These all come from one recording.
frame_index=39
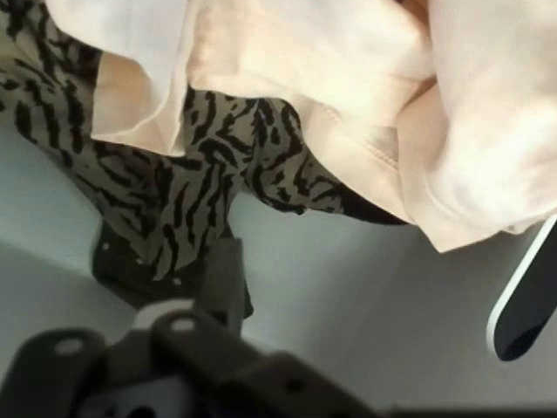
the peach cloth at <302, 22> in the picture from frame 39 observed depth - 187 mm
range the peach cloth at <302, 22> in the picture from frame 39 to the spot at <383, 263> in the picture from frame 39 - 192 mm
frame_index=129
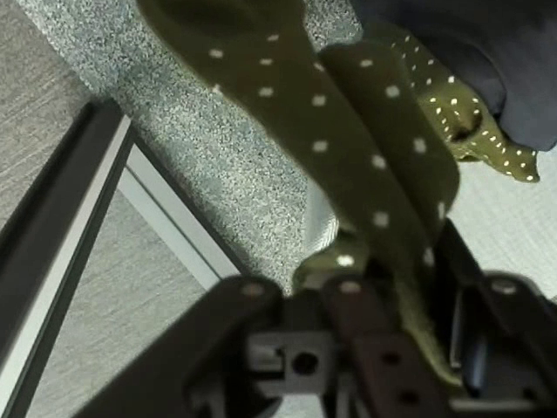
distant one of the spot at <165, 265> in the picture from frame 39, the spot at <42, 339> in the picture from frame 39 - the spot at <165, 265> in the picture from frame 39
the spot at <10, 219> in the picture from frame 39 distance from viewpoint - 329 mm
